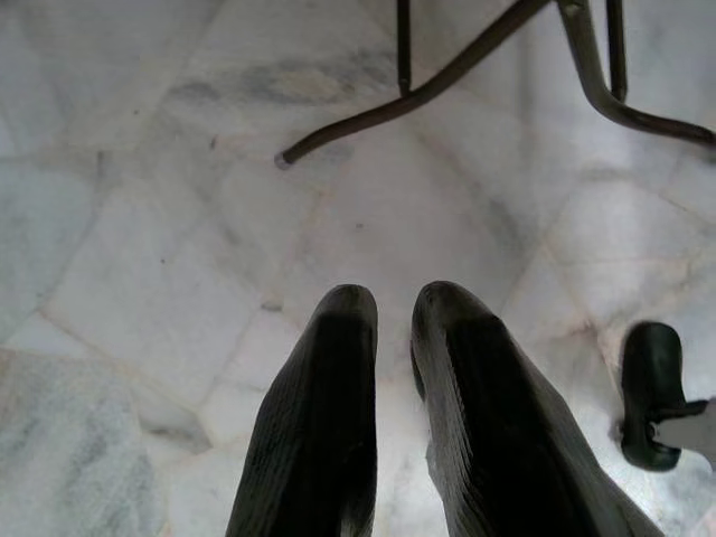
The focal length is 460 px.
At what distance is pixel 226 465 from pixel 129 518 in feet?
0.579

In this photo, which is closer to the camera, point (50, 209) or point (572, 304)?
point (572, 304)

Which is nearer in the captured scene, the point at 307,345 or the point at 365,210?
the point at 307,345

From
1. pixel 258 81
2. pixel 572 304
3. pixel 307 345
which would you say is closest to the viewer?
pixel 307 345

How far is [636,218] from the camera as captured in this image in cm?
64.4

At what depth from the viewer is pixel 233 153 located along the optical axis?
0.734m

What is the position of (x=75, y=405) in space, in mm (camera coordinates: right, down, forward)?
(-456, 219, 719)

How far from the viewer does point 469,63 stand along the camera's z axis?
45.3cm

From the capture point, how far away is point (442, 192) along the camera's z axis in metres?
0.681

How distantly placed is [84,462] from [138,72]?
0.672m

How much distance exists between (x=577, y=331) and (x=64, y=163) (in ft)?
2.964

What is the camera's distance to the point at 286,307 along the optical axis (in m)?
0.694

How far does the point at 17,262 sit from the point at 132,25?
47.7 centimetres

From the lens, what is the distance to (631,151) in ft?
2.147

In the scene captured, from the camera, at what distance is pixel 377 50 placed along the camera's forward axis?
71.9 centimetres

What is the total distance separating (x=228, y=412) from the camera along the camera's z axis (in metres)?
0.689

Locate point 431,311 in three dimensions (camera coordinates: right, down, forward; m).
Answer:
(0.013, 0.008, 0.085)

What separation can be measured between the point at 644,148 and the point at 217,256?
66.0 cm

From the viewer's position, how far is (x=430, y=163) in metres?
0.687

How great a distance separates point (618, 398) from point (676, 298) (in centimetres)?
16.2

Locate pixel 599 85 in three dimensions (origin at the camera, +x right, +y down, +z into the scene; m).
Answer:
(0.237, -0.182, 0.449)

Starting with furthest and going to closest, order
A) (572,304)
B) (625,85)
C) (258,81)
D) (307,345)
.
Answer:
(258,81) > (572,304) > (625,85) > (307,345)

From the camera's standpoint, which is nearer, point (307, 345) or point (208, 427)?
point (307, 345)
